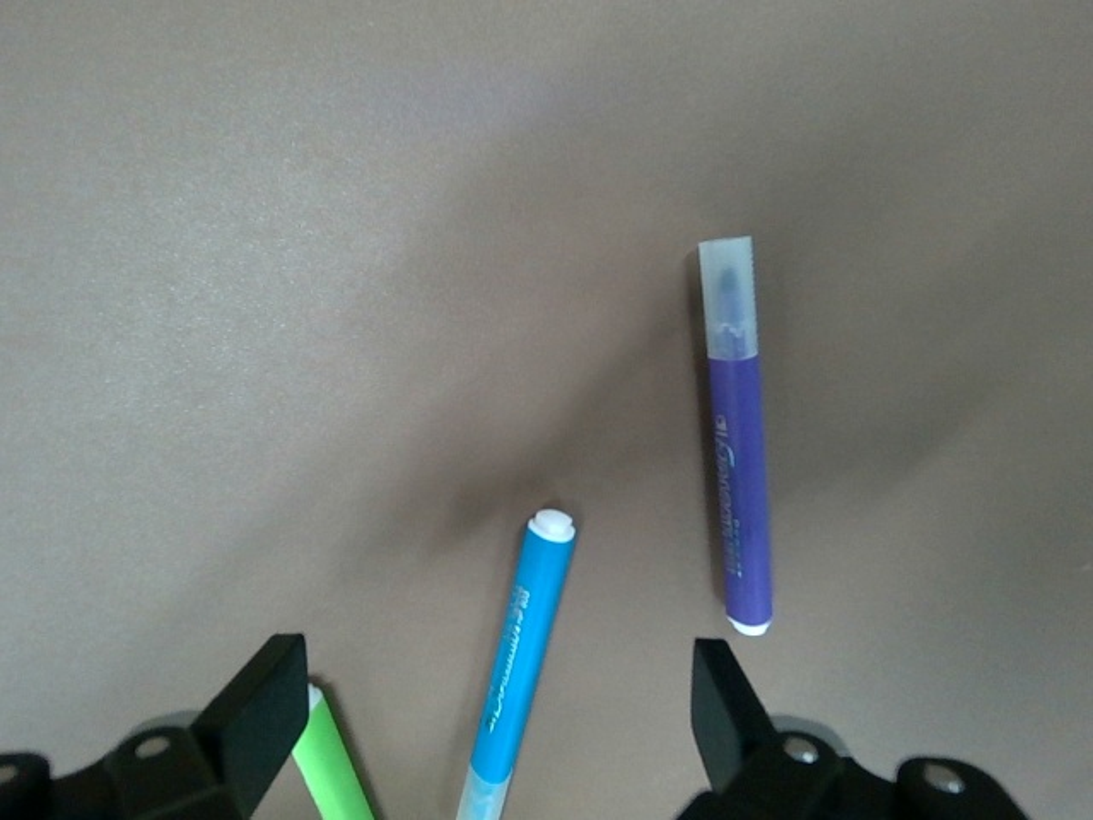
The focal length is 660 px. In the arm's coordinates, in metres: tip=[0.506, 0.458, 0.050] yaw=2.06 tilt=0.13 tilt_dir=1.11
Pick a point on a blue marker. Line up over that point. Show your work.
Blue marker: at (518, 658)
Where the gripper would land: (503, 553)
Error right in the image ≈ 0.004 m
Error up in the image ≈ -0.034 m
Image right, in the arm's axes = (cos(yaw), sin(yaw)) = (cos(2.06), sin(2.06)) = (-0.470, 0.883)
Image up, in the arm's axes = (-sin(yaw), cos(yaw)) = (-0.883, -0.470)
Move = error right × image right + error up × image up = 0.004 × (-0.470, 0.883) + (-0.034) × (-0.883, -0.470) = (0.028, 0.020) m
Target = tip + move = (0.506, 0.458) + (0.028, 0.020) = (0.534, 0.478) m
Distance to move = √(0.028² + 0.020²) = 0.034 m
Already lined up (within 0.02 m)? 0.034 ≥ 0.02, so no
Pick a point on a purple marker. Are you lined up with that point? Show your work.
Purple marker: at (742, 462)
Where the gripper would land: (503, 553)
Error right in the image ≈ 0.076 m
Error up in the image ≈ 0.033 m
Image right, in the arm's axes = (cos(yaw), sin(yaw)) = (cos(2.06), sin(2.06)) = (-0.470, 0.883)
Image up, in the arm's axes = (-sin(yaw), cos(yaw)) = (-0.883, -0.470)
Move = error right × image right + error up × image up = 0.076 × (-0.470, 0.883) + 0.033 × (-0.883, -0.470) = (-0.065, 0.052) m
Target = tip + move = (0.506, 0.458) + (-0.065, 0.052) = (0.441, 0.510) m
Distance to move = √((-0.065)² + 0.052²) = 0.083 m
Lined up (within 0.02 m)? 0.083 ≥ 0.02, so no
